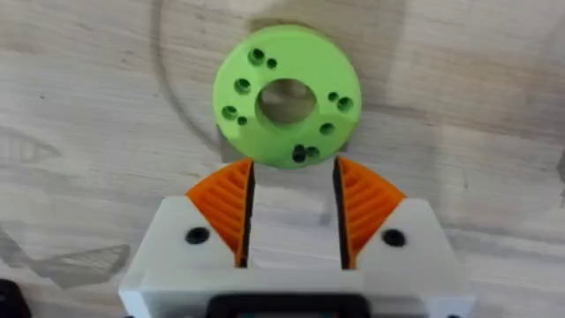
Width-wise, the green disc comes in at 9 centimeters.
The green disc sits 17 centimeters from the camera.
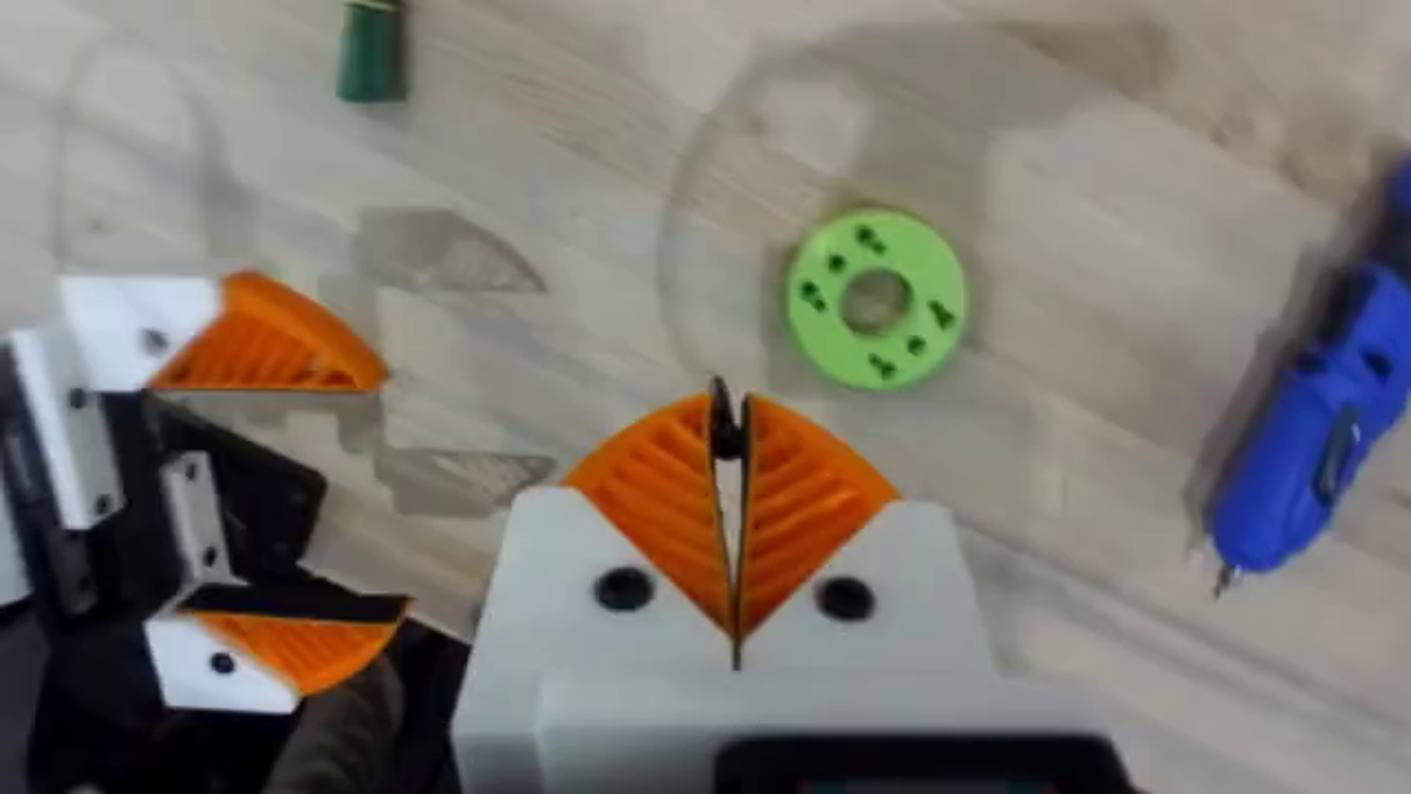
The green disc sits 39 centimeters from the camera.
